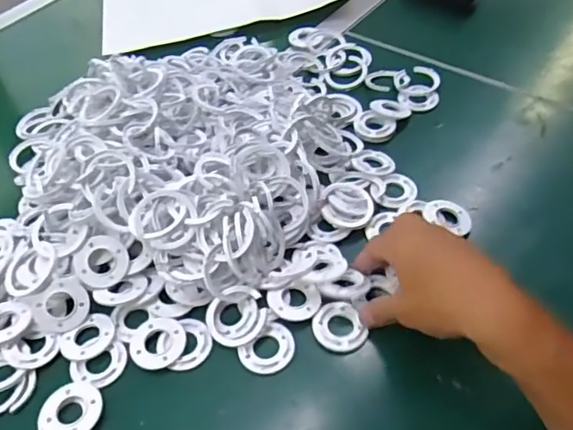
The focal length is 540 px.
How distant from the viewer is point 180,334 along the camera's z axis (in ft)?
1.45

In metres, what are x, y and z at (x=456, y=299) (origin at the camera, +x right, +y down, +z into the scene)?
(0.107, 0.053, 0.342)

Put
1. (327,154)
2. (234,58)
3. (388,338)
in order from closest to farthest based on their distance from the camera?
1. (388,338)
2. (327,154)
3. (234,58)

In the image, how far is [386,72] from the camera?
650 millimetres

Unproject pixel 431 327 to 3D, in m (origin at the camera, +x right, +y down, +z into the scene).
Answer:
(0.097, 0.075, 0.361)

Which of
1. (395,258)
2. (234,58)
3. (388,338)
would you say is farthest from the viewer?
(234,58)

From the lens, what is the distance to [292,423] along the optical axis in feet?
1.30

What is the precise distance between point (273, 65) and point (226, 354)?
1.239 ft

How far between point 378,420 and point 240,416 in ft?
0.34

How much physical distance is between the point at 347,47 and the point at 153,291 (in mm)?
398

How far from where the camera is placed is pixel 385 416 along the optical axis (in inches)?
15.77

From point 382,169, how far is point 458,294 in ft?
0.74

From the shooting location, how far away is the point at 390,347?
428 mm

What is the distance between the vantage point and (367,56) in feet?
2.18

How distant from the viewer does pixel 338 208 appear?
50.8 cm

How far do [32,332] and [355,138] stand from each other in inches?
14.11

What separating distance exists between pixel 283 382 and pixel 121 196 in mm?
206

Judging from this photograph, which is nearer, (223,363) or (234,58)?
(223,363)

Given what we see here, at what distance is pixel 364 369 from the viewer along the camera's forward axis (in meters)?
0.42

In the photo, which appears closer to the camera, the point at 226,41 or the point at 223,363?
the point at 223,363

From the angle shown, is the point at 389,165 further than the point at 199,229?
Yes

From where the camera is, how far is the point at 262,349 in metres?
0.44

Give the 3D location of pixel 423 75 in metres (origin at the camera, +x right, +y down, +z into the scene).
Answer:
(0.161, -0.164, 0.639)
